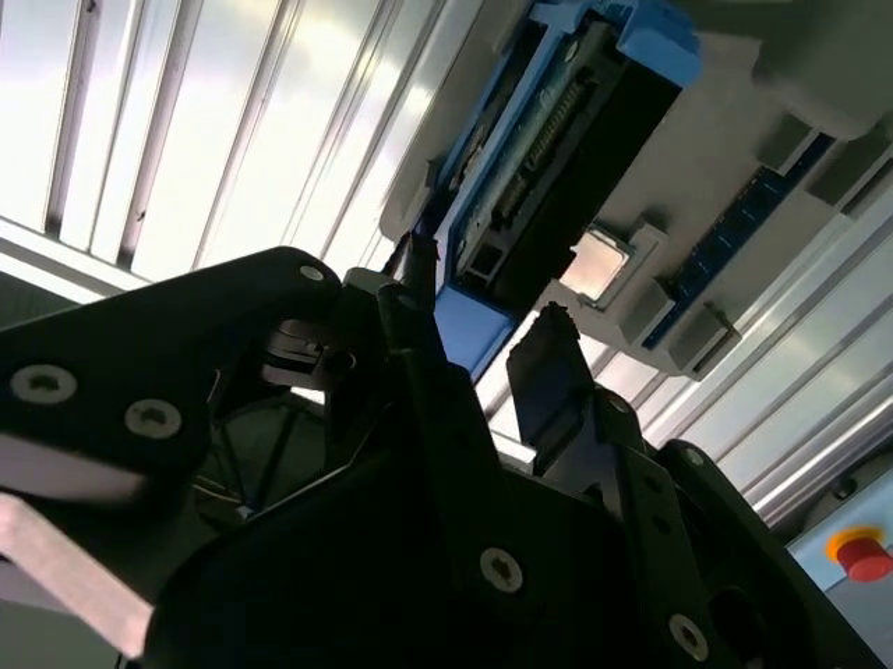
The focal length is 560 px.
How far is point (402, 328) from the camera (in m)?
0.10
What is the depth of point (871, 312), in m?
0.32
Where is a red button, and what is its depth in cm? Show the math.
Pixel: (867, 560)
Edges: (849, 576), (880, 545)
Size in pixels = sqrt((880 - 849)^2 + (576 - 545)^2) = 44 px
Physical size ≈ 2.9 cm
Depth = focal length * physical size / size in pixels = 560 * 2.9 / 44 = 36.9 cm
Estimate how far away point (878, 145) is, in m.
0.25
